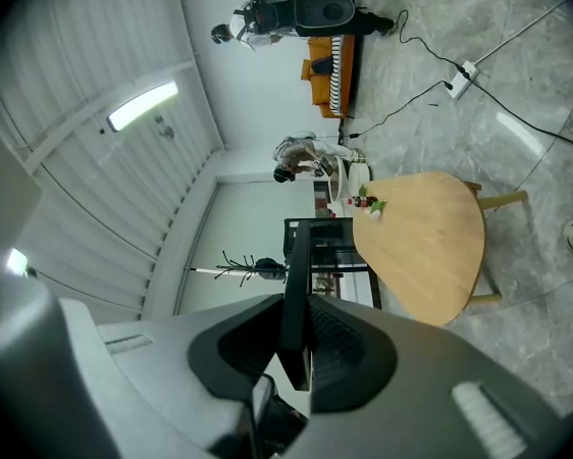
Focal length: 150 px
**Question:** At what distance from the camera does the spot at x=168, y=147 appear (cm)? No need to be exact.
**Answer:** 196 centimeters

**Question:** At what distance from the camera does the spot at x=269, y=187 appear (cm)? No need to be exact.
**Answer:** 282 centimeters

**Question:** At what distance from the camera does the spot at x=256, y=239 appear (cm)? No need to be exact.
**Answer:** 231 centimeters

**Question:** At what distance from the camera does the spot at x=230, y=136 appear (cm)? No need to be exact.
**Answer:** 306 centimeters

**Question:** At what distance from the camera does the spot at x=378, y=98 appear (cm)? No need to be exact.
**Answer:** 121 centimeters

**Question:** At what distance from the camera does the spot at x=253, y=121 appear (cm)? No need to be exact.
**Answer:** 276 centimeters

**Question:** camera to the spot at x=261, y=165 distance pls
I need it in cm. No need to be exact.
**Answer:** 282 centimeters

